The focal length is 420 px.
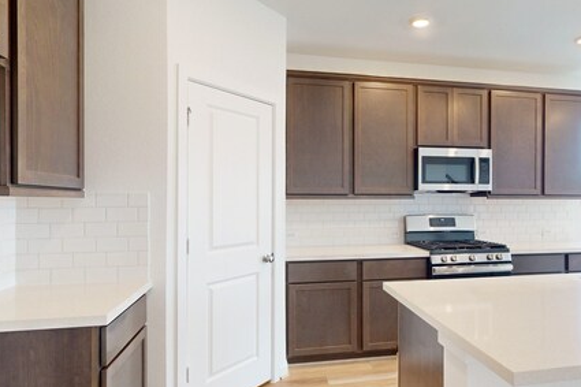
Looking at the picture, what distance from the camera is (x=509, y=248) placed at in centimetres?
344

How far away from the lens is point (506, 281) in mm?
1938

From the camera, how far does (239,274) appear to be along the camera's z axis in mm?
2758

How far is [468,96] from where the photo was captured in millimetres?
3713

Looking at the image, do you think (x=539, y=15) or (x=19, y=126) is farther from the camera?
(x=539, y=15)

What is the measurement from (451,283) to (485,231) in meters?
2.42

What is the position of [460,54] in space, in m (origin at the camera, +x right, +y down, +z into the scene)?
(1.56, -1.28, 3.67)

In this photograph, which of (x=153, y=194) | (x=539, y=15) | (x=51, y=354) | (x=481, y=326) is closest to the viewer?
(x=481, y=326)

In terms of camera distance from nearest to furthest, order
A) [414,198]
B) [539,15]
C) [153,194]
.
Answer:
1. [153,194]
2. [539,15]
3. [414,198]

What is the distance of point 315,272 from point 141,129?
1.67 m

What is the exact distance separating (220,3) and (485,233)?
10.4 feet

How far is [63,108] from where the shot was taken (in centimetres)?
207

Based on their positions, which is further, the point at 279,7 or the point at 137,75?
the point at 279,7

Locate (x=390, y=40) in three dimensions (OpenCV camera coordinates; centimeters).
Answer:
(85, -128, 344)

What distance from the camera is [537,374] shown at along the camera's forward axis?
0.93m

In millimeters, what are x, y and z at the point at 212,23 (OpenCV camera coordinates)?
(-454, -1019, 2617)

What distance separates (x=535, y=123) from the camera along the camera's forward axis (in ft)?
12.3

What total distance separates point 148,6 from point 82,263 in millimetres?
1390

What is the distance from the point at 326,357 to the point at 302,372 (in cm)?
24

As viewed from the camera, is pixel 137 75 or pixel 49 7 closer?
pixel 49 7

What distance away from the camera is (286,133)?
11.5 feet

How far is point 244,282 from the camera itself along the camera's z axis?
2793 millimetres

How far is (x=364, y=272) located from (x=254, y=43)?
1.90 m
